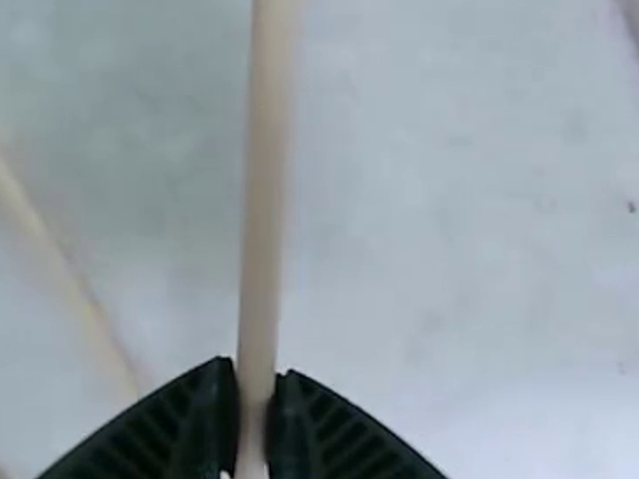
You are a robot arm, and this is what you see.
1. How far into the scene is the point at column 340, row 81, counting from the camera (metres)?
approx. 0.151 m
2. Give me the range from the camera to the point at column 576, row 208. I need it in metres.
approx. 0.159 m
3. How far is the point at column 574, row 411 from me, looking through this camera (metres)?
approx. 0.164 m
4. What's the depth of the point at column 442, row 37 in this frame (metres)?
approx. 0.152 m
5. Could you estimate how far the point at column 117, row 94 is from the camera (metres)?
approx. 0.147 m
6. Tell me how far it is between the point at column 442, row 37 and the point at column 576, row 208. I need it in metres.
approx. 0.042 m
